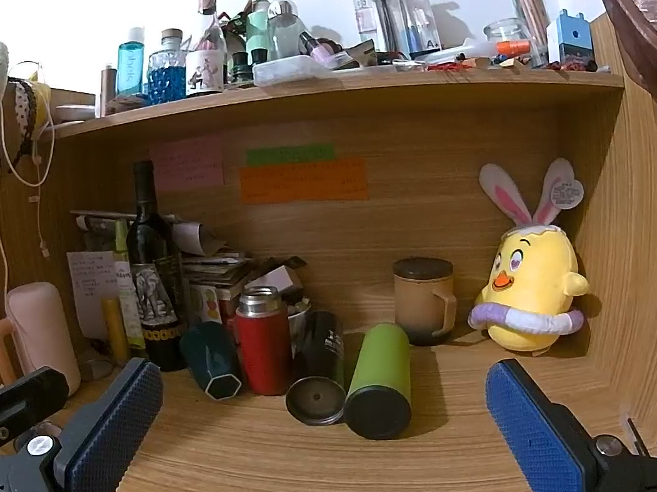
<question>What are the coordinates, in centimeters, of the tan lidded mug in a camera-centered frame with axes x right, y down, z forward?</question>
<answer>(14.2, 6.4, 52.6)</answer>
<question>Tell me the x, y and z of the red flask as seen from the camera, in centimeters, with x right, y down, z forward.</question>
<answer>(-6.8, 9.4, 42.7)</answer>
